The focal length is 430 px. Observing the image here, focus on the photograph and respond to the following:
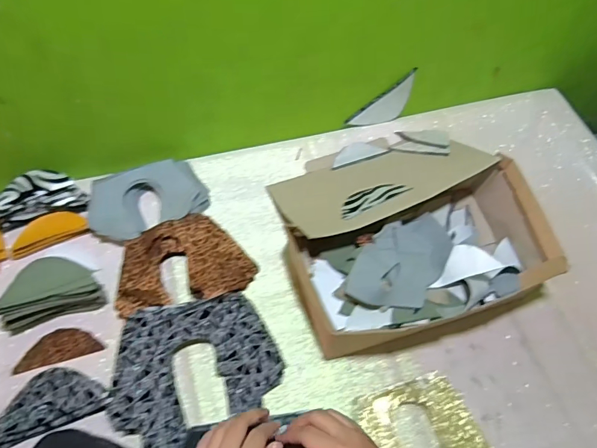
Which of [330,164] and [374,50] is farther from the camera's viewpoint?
[330,164]

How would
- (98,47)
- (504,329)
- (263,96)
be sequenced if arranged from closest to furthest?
(98,47) → (504,329) → (263,96)

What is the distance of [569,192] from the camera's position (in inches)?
27.57

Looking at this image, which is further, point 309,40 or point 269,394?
point 309,40

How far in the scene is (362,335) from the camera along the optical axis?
56.4 cm

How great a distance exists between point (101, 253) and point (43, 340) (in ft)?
0.454

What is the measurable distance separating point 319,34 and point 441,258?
359mm

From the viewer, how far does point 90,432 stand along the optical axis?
50.5 cm

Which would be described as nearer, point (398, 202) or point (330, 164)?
point (398, 202)

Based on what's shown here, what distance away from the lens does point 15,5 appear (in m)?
0.473

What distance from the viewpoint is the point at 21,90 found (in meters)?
0.547

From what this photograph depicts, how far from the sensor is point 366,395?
544mm

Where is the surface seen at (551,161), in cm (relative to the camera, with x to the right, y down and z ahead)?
(44.4, -11.0, 74.0)

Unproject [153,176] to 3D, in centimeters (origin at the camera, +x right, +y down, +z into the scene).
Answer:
(-22.6, -7.5, 67.7)

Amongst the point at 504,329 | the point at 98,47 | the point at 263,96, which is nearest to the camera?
the point at 98,47

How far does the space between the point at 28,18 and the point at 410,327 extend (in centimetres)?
58.8

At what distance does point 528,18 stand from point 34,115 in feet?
2.491

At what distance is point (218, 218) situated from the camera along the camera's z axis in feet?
2.189

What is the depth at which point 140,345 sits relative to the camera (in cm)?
54.3

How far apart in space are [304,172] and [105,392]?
16.92 inches

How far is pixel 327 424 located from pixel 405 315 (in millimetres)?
221

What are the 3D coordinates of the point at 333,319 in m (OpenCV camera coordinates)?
(0.047, 0.128, 0.573)

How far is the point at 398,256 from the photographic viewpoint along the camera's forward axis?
600 mm
